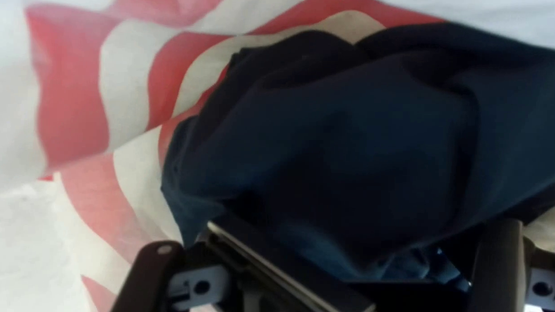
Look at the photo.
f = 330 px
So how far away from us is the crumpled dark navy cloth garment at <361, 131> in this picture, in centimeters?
10.6

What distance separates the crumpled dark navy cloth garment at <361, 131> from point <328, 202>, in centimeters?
2.6

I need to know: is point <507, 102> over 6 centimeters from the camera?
Yes.

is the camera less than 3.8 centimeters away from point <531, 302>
No.

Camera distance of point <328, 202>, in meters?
0.112

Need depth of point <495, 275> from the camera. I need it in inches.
3.5

